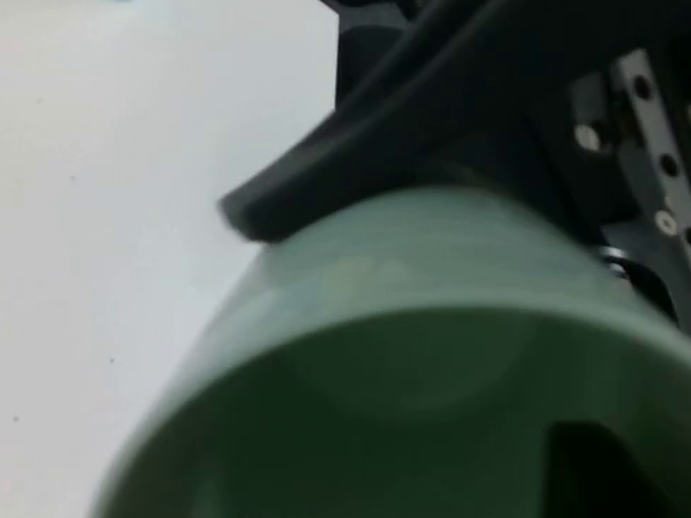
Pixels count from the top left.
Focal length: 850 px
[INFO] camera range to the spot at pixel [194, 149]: 0.50m.
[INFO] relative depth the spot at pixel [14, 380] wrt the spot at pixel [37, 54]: -0.11m.
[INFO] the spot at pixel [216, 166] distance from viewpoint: 0.51m.
